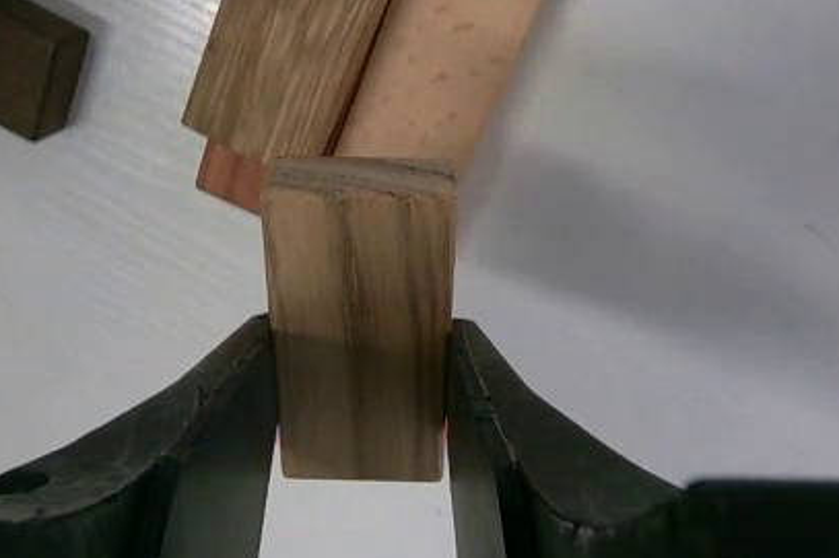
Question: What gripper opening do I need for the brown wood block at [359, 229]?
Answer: roughly 2.9 cm

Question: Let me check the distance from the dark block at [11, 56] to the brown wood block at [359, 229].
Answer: roughly 12.1 cm

